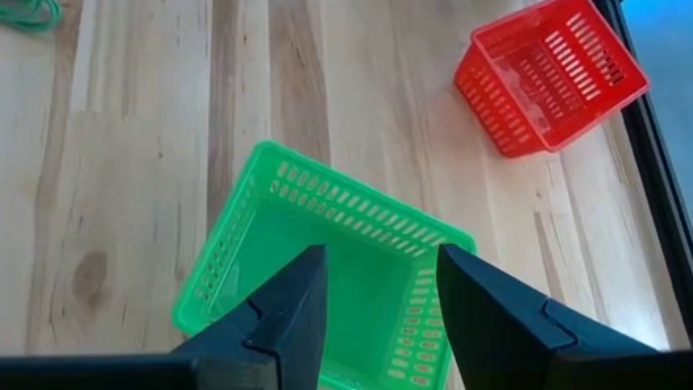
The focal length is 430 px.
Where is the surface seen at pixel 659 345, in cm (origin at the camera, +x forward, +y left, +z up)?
(37.0, -27.3, -13.2)

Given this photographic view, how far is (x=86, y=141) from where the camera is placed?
271 millimetres

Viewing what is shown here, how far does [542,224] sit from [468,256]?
12.05 inches

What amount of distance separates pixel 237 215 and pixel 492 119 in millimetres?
231

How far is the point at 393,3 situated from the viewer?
38.8cm

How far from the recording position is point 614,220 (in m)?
0.397

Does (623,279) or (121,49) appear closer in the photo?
(121,49)

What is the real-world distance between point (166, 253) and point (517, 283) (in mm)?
237

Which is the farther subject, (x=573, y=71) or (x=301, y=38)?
(x=573, y=71)

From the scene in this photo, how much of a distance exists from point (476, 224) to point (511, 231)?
34mm

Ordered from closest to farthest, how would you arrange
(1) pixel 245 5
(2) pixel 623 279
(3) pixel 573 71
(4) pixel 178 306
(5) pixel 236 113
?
(4) pixel 178 306 < (5) pixel 236 113 < (1) pixel 245 5 < (2) pixel 623 279 < (3) pixel 573 71

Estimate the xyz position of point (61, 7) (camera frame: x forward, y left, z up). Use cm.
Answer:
(29.0, 19.8, 13.0)

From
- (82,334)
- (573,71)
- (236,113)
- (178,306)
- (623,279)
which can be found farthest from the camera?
(573,71)

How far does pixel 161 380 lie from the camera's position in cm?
3.5

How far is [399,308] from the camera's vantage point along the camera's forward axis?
11.81 inches

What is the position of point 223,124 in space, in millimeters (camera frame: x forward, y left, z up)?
(303, 88, 50)

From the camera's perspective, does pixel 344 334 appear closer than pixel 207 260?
No

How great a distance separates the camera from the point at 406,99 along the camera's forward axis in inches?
14.21

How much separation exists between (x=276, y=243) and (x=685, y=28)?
2669 millimetres

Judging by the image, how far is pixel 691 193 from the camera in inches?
69.83

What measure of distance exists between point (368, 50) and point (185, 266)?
0.227 metres

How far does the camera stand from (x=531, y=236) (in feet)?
1.184

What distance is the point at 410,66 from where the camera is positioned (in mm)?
372
